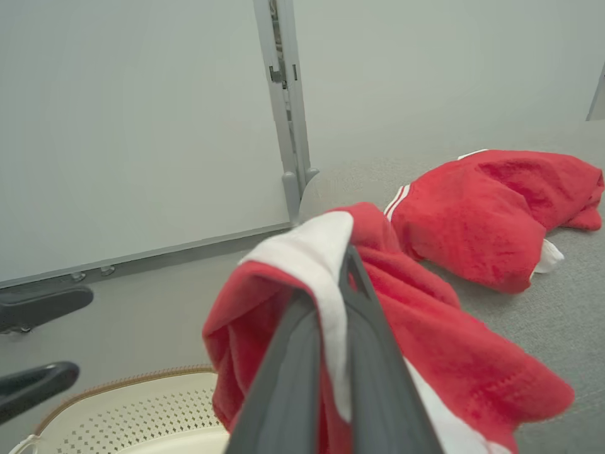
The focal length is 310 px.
What distance is the cream basket located at 140,403 from the camera at? I need it in cm. Number only. 48.9
Distance of pixel 180,235 from the lens? I need it in cm. Number only. 90.7
Q: distance between the cream basket located at 140,403 and pixel 597,283? I need it in cm. Number only. 60.5
What's the depth to pixel 386,168? I need it in cm. Number only. 49.9
quick q: pixel 89,89 under 30 cm from the cam? No
What depth would a depth sensor at the camera report for pixel 513,107? I need it in cm. Number only. 86.7
